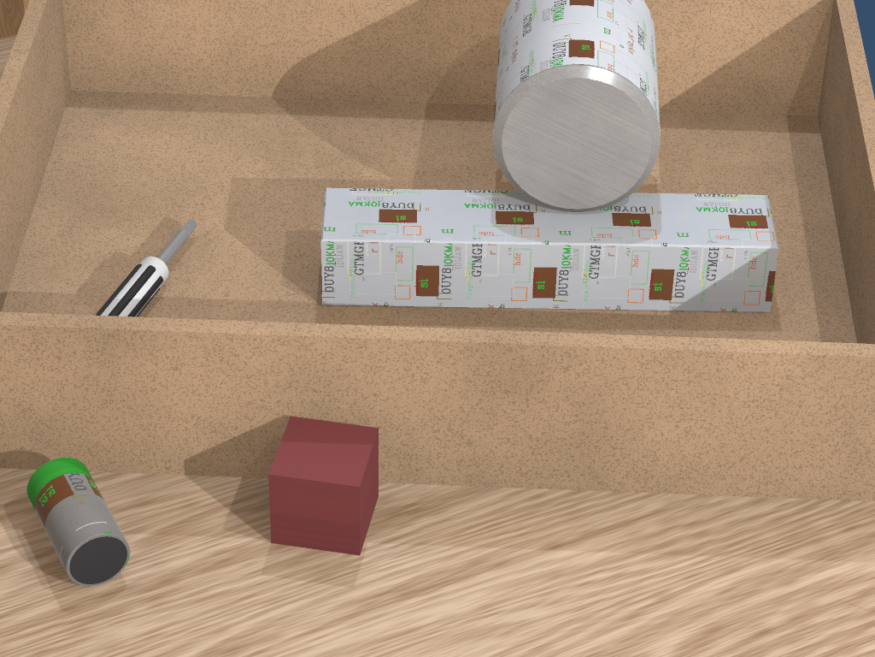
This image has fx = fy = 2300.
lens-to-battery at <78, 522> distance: 0.888 meters
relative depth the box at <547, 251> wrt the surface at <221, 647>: 0.148 meters
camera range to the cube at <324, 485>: 0.894 meters
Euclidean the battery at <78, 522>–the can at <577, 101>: 0.288 meters
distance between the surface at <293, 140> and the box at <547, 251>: 0.186 meters
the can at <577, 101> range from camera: 1.001 meters
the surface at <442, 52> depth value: 1.159 meters
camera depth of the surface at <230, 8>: 1.148 meters
